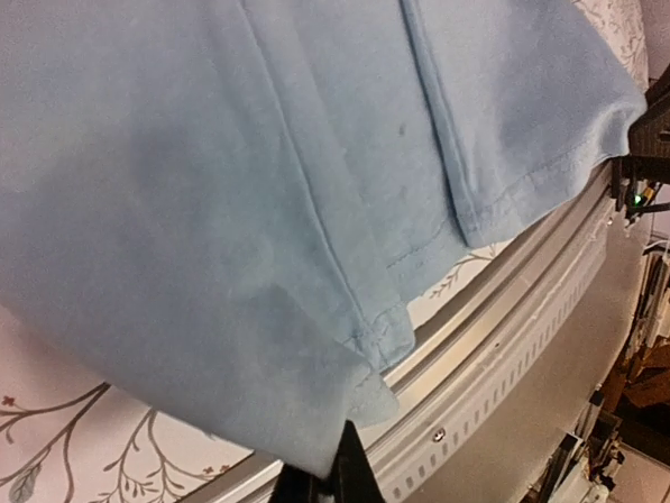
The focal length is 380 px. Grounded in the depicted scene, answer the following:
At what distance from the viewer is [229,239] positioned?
10.8 cm

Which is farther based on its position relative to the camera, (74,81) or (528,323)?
(528,323)

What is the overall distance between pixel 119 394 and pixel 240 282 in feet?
0.180

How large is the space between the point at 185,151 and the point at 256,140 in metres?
0.021

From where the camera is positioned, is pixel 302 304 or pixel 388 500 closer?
pixel 302 304

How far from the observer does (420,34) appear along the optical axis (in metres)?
0.121

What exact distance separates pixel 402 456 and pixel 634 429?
4.041 metres

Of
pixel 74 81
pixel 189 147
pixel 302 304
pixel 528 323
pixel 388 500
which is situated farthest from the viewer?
pixel 528 323

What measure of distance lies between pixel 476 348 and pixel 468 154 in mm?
122

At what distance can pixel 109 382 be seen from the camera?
9.7 cm

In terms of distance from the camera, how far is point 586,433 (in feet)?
2.003

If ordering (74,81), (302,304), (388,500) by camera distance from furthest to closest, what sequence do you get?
(388,500) → (302,304) → (74,81)

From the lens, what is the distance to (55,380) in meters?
0.089

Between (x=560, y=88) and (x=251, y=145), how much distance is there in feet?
0.444

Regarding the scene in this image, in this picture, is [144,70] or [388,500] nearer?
[144,70]

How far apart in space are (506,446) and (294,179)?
0.349 m

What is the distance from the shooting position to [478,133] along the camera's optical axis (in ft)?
0.493

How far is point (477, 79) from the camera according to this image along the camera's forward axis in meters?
0.145

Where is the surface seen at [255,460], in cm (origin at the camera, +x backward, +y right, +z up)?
(-14.1, -3.3, -8.7)

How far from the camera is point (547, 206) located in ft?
0.521

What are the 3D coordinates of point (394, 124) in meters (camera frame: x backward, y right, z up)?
(-0.136, 0.022, 0.047)

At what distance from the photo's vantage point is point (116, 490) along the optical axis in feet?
0.353

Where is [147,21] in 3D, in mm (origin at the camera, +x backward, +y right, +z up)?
(-80, -49, 60)
